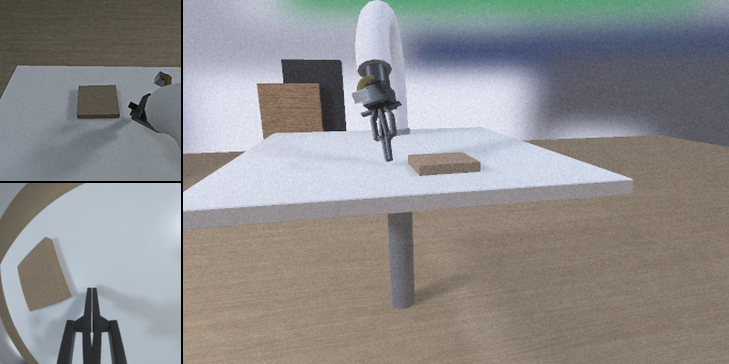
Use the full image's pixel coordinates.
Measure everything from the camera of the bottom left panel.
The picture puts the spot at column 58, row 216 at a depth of 15.7 cm.
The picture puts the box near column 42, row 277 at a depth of 14.2 cm.
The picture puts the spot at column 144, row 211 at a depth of 10.6 cm.
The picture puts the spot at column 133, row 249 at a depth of 11.7 cm.
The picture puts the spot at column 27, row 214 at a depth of 119.9 cm.
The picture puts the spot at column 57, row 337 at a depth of 16.5 cm.
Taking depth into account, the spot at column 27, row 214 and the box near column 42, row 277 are 198.5 cm apart.
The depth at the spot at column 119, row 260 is 12.4 cm.
